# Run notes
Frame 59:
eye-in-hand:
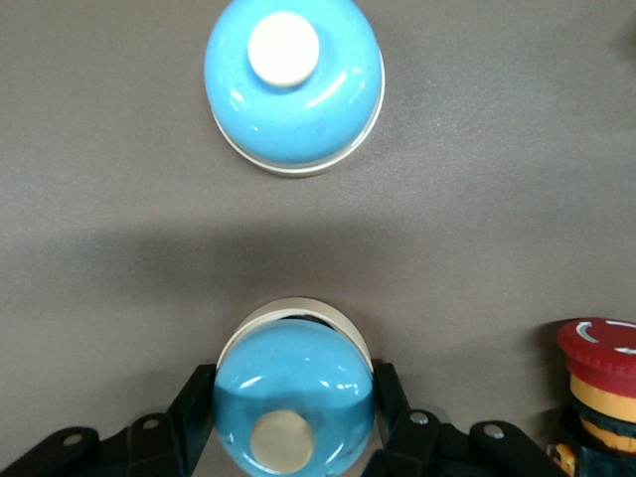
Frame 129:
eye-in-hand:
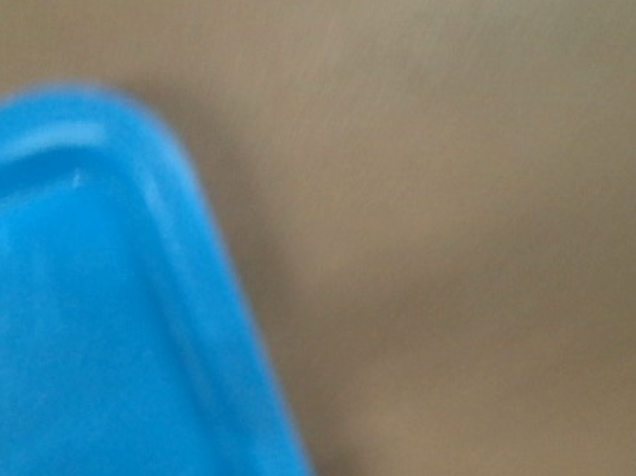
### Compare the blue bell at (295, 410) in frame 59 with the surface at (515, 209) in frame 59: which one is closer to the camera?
The blue bell at (295, 410) in frame 59.

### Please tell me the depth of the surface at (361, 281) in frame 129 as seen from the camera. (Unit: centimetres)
23.5 centimeters.

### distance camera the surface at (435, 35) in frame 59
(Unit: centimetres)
14.2 centimeters.

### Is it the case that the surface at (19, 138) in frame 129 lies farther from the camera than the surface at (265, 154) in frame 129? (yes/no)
No.

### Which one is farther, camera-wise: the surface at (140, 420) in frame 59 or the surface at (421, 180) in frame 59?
The surface at (421, 180) in frame 59.

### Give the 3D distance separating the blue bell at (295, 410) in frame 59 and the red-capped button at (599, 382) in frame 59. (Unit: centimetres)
10.0 centimeters.

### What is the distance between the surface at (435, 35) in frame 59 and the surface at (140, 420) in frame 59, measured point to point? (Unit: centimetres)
16.3 centimeters.

